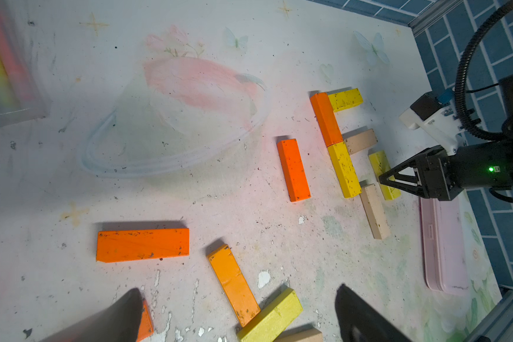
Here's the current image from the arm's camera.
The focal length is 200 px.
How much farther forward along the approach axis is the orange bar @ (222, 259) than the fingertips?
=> 107 mm.
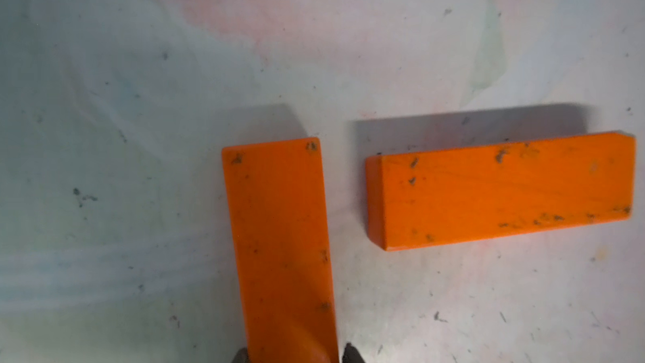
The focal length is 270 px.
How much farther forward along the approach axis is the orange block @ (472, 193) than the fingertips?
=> 14 mm.
